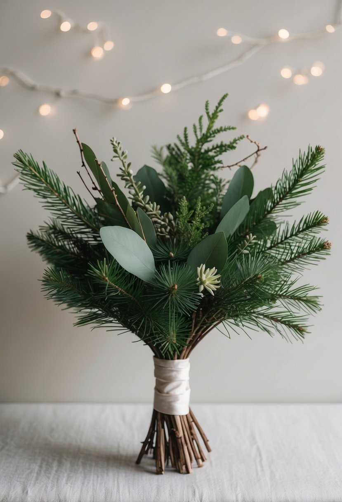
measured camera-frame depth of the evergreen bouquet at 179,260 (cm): 63
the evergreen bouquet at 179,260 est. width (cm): 33
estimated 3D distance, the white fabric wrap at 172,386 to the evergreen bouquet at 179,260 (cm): 15
